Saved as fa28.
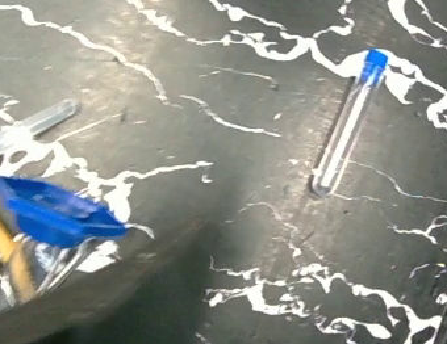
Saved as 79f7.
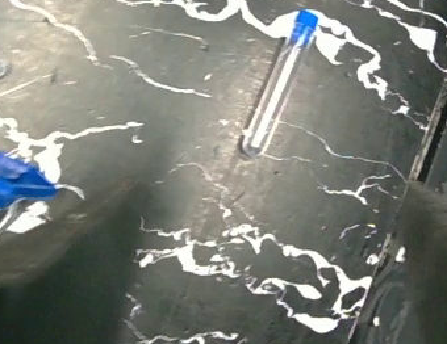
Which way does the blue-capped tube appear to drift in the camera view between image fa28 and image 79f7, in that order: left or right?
left
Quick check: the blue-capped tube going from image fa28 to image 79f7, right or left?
left
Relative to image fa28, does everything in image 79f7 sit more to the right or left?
left
